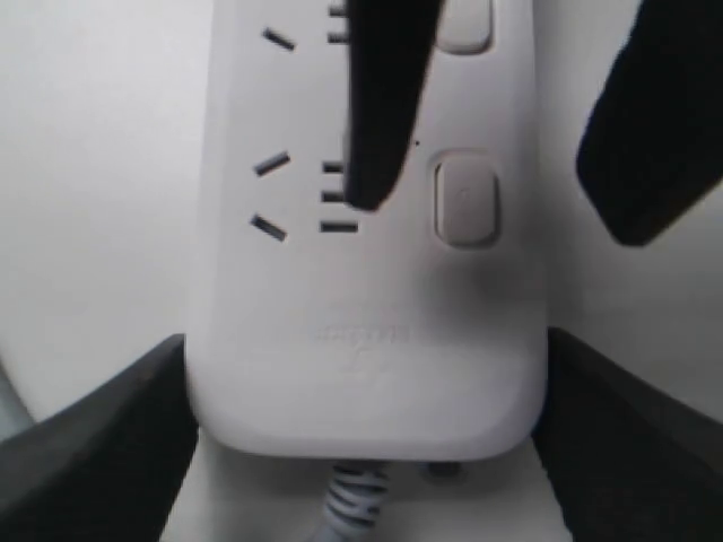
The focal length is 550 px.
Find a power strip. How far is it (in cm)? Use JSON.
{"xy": [362, 328], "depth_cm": 10.5}
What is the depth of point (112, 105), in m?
0.149
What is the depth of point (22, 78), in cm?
15.1
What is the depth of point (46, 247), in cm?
14.1
